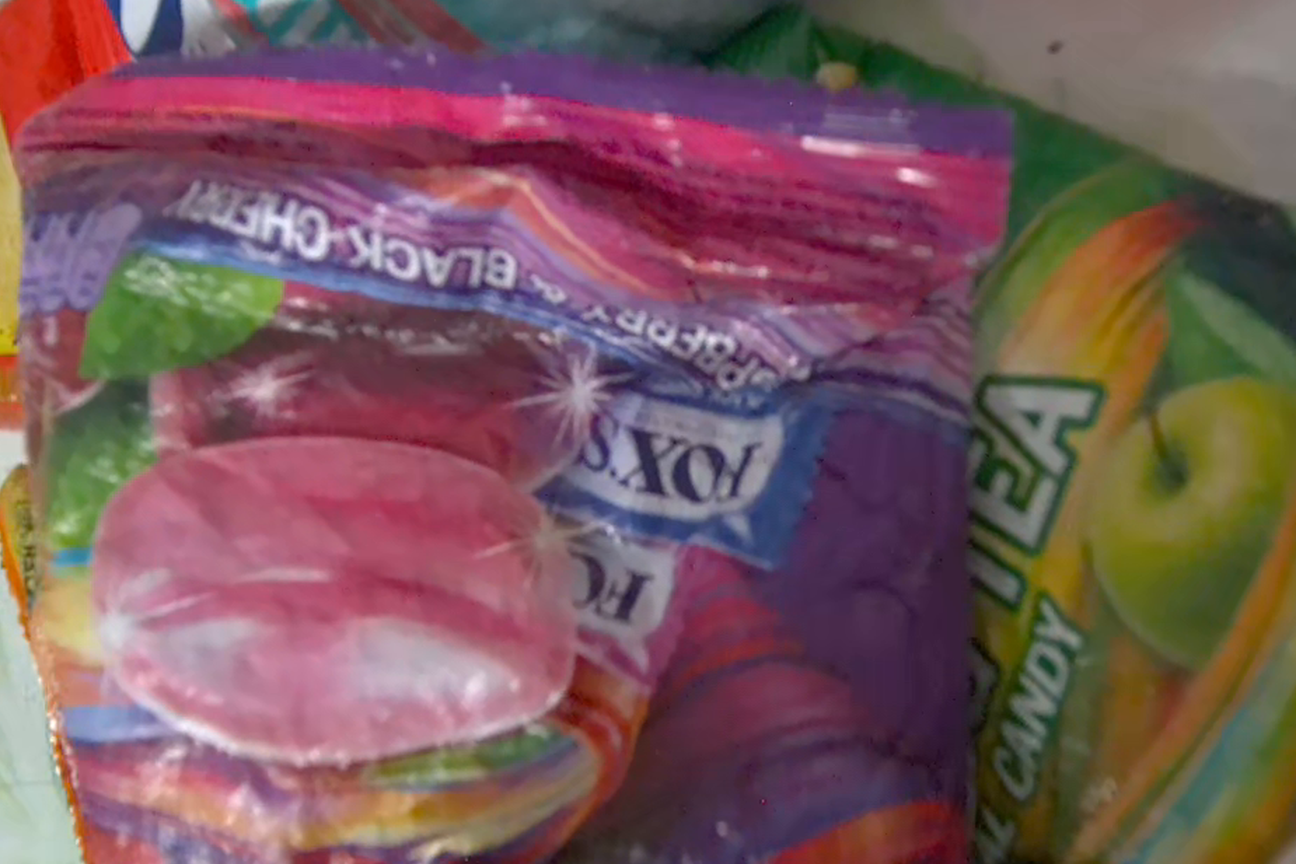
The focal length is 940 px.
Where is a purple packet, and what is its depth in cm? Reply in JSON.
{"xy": [507, 441], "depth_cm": 8.1}
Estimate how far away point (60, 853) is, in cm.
23.7
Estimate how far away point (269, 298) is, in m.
0.085
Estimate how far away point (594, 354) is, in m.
0.083
